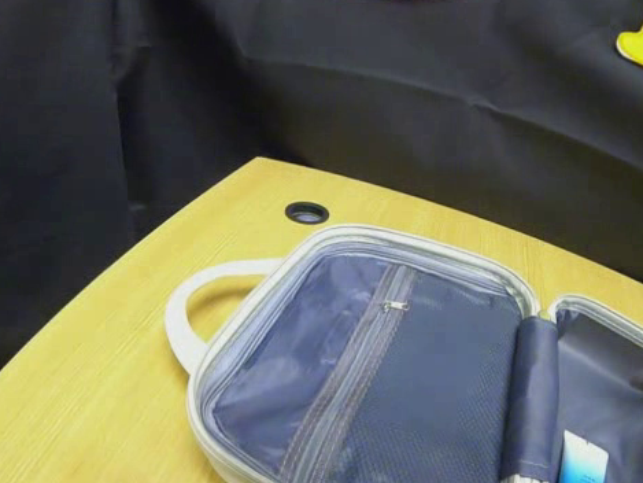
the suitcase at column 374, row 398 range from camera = 10.5 in
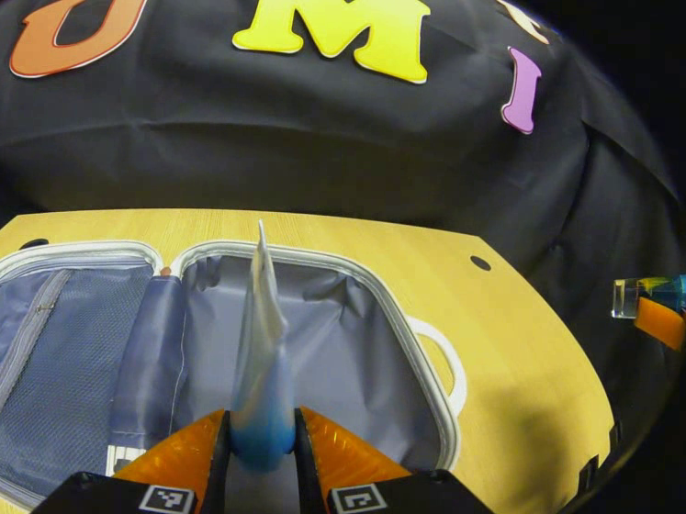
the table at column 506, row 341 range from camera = 15.8 in
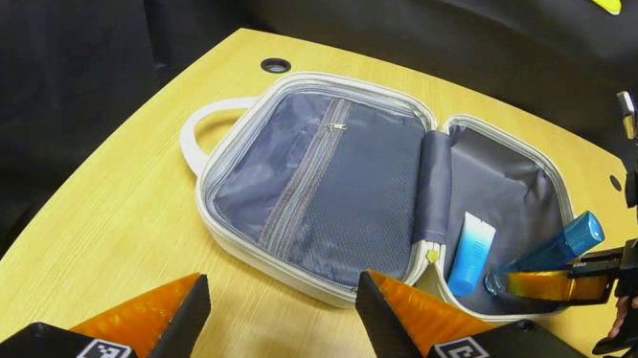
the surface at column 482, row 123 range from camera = 15.1 in
